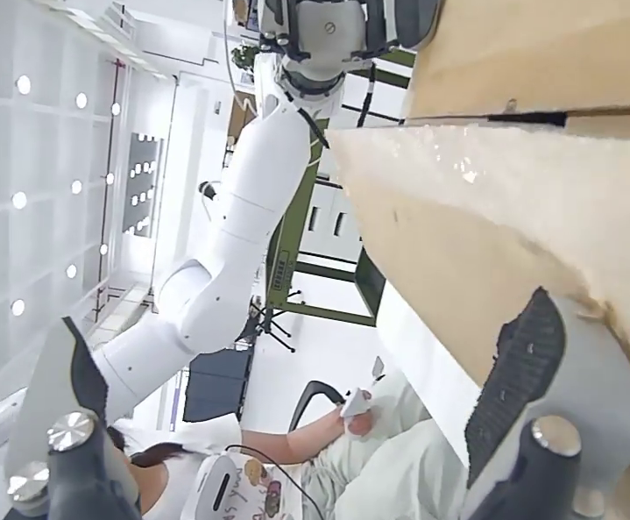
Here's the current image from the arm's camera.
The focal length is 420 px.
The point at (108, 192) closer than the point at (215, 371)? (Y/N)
N.
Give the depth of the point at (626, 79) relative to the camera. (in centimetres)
14 centimetres.
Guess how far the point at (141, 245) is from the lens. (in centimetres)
698 centimetres.
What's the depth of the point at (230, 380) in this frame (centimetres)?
534 centimetres.
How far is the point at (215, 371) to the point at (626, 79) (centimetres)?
565 centimetres.
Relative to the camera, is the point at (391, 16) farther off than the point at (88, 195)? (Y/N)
N.
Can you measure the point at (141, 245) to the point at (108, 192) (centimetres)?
104 centimetres.
